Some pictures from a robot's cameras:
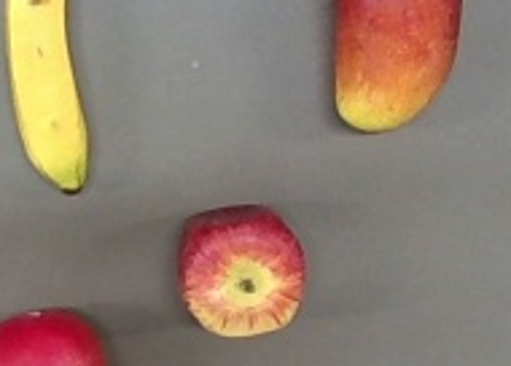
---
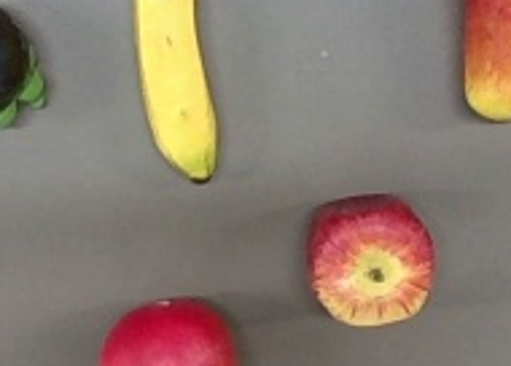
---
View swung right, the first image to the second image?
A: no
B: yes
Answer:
A
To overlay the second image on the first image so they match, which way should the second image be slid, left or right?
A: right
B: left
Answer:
B
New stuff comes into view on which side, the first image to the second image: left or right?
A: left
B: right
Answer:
A
